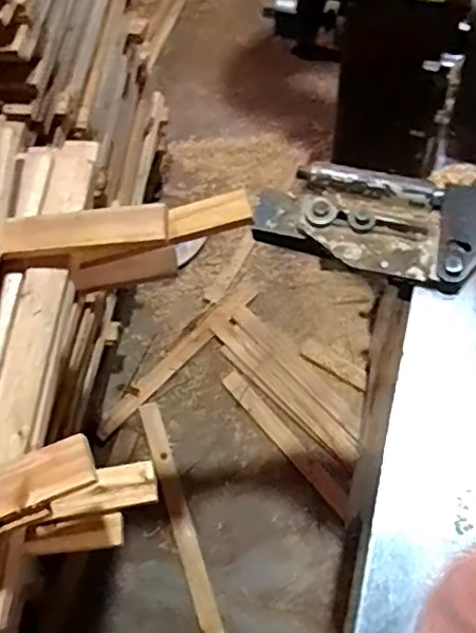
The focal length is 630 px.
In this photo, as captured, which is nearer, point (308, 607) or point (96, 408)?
point (308, 607)

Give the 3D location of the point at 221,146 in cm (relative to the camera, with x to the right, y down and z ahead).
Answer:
(-4.3, -45.9, 171.5)

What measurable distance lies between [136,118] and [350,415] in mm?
797

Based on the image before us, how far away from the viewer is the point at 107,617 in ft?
4.01

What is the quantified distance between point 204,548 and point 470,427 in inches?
33.69

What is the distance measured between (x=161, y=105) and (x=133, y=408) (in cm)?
70.1

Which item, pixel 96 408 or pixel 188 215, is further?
pixel 96 408

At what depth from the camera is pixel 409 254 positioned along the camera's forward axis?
64.2 cm

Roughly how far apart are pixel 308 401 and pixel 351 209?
2.628ft

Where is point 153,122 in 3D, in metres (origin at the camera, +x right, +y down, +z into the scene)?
(-0.192, -0.447, 1.469)

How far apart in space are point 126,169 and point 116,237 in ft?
2.60

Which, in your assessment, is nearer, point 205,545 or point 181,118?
point 205,545

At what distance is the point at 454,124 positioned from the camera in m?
0.70

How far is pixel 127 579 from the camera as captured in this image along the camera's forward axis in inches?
49.53

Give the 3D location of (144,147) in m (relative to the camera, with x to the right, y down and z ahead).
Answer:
(-0.210, -0.382, 1.445)

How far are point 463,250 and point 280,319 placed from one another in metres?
0.89

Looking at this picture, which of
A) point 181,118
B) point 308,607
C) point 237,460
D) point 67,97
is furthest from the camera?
point 181,118

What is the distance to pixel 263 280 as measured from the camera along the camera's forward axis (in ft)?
5.07

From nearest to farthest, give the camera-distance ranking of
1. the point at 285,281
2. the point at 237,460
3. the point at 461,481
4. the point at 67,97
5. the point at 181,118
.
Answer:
the point at 461,481 → the point at 67,97 → the point at 237,460 → the point at 285,281 → the point at 181,118

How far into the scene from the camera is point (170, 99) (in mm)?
1846

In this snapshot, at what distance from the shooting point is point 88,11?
1036mm

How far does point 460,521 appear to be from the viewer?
54.1cm

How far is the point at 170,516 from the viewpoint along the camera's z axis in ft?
4.32
